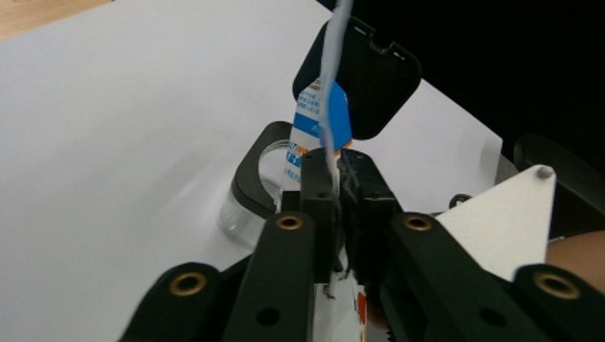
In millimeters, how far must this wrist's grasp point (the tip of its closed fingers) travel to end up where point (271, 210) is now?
88

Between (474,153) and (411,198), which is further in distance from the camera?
(474,153)

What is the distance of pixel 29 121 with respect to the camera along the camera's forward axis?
0.805 feet

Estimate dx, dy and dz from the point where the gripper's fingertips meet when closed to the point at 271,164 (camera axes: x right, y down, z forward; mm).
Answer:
(-32, -7, 110)

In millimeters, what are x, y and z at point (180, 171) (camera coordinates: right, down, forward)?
(-107, 0, 271)

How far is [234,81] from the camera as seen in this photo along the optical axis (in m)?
0.35

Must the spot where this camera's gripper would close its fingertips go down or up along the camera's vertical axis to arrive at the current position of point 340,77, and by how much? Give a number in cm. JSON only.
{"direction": "up", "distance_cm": 6.6}

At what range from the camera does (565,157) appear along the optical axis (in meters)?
0.39

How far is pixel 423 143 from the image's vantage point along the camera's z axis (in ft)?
1.36

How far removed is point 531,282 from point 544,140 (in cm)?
44.6

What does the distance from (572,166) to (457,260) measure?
0.45 meters

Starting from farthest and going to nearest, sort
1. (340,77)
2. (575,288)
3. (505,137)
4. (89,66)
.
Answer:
1. (505,137)
2. (89,66)
3. (340,77)
4. (575,288)

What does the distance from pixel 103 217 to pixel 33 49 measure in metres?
0.18

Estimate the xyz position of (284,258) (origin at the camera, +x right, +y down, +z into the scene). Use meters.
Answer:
(-0.004, 0.018, 0.062)

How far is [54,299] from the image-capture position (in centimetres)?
19.7

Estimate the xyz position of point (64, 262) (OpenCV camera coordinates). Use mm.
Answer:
(-161, 62, 208)

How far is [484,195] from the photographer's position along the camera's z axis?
13.6cm

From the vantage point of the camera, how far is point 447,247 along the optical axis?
65 mm

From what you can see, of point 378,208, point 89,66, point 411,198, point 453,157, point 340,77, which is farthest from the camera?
point 453,157

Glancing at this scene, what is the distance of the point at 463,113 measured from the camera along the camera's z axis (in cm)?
49.1

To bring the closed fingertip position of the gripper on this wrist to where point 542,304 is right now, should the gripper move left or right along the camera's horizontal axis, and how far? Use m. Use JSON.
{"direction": "right", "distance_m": 0.032}

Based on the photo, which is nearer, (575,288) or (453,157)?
(575,288)

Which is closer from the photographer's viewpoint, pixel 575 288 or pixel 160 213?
pixel 575 288

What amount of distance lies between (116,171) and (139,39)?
163 millimetres

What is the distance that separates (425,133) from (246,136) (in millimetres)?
256

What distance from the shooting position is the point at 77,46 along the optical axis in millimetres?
296

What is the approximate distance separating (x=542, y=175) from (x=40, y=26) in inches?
16.21
